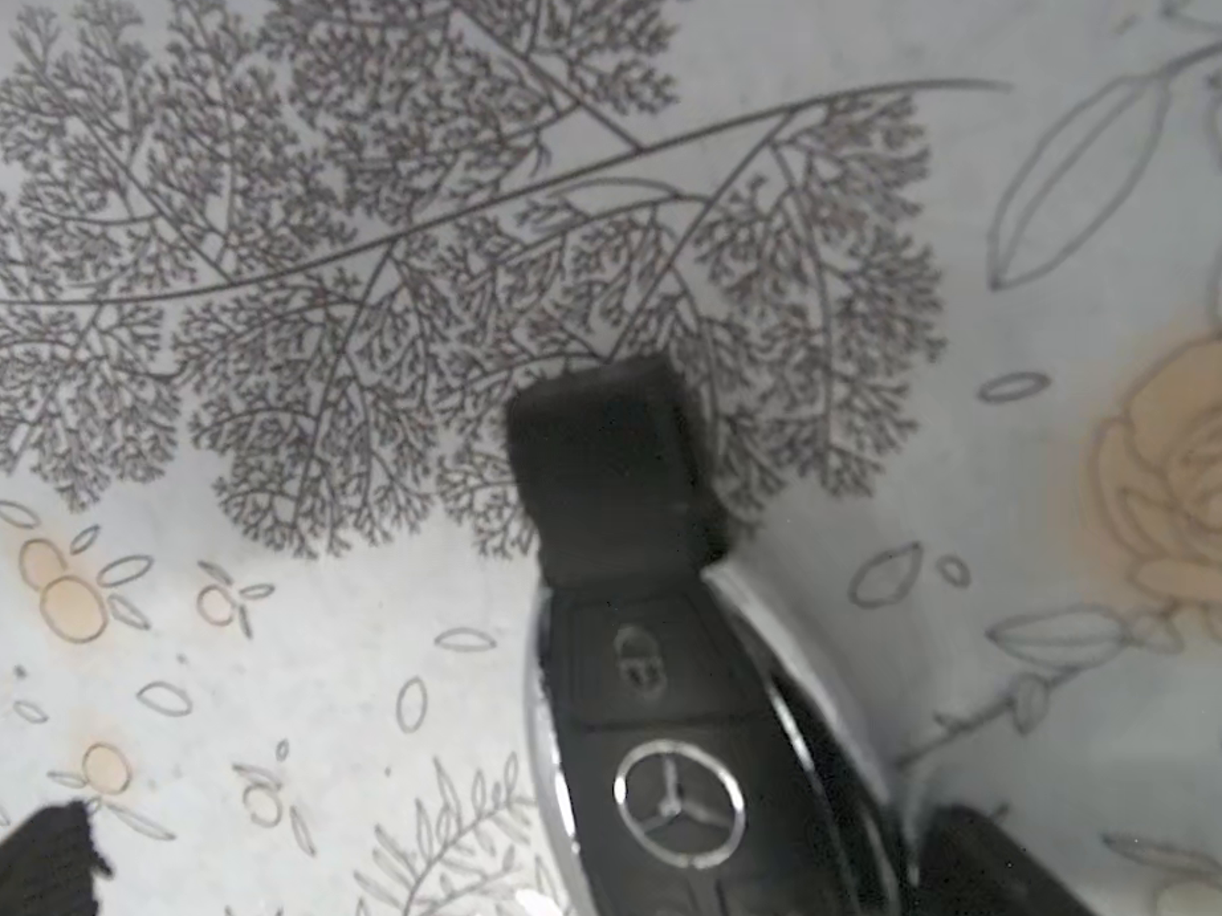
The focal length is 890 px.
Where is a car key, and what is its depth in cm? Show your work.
Location: (697, 743)
Edges: (534, 773), (836, 685)
Size in the image = √((836 - 534)² + (773 - 685)²) = 315 px
Physical size ≈ 3.3 cm
Distance = focal length × physical size / size in the image = 890 × 3.3 / 315 = 9.3 cm
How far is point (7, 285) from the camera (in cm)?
12.0
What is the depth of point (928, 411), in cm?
8.9
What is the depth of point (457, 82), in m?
0.096
